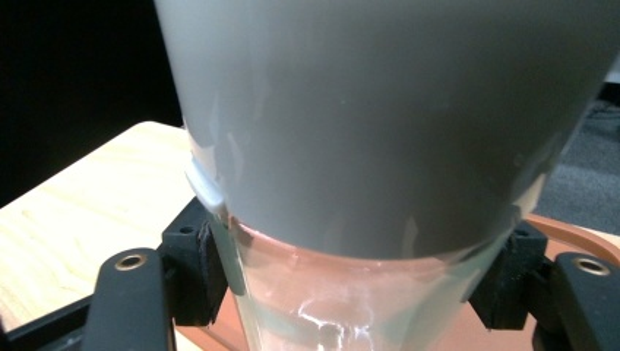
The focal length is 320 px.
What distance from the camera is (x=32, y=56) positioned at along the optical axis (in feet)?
2.997

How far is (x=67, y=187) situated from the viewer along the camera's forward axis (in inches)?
18.02

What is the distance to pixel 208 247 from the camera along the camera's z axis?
0.246ft

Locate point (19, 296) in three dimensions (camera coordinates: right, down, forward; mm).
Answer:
(-299, 125, 327)

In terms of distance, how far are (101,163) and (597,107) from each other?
6.850 feet

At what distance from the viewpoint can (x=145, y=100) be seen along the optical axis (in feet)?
4.014

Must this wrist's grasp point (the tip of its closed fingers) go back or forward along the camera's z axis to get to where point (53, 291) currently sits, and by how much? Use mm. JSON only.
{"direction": "forward", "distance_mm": 214}

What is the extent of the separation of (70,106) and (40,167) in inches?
8.50

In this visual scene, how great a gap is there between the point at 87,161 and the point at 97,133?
72.7 centimetres

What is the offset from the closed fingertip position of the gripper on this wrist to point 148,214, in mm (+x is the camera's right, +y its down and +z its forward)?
(-212, 43, 287)

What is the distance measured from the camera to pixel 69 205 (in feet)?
1.403

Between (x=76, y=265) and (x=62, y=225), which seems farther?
(x=62, y=225)

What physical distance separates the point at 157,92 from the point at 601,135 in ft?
6.314

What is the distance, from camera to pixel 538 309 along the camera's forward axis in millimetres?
69

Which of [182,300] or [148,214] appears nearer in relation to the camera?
[182,300]

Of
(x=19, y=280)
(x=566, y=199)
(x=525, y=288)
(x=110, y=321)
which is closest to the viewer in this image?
(x=110, y=321)

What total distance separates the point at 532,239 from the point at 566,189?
145.5cm

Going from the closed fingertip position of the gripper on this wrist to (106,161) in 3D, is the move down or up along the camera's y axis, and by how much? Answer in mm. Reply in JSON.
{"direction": "up", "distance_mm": 28}

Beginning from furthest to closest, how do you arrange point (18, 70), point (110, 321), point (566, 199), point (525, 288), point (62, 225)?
point (566, 199) > point (18, 70) > point (62, 225) > point (525, 288) > point (110, 321)

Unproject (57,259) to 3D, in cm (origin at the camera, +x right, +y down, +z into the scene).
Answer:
(-28.6, 9.6, 35.9)

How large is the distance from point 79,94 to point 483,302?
127.5 cm

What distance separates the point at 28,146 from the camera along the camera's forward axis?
37.92 inches

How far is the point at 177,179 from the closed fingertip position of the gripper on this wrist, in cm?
39.0

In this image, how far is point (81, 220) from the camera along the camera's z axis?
1.325 feet

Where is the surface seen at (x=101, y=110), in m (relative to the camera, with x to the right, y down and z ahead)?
(-0.724, -0.226, 1.100)

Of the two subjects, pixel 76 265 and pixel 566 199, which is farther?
pixel 566 199

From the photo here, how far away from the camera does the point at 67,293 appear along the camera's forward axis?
0.323 meters
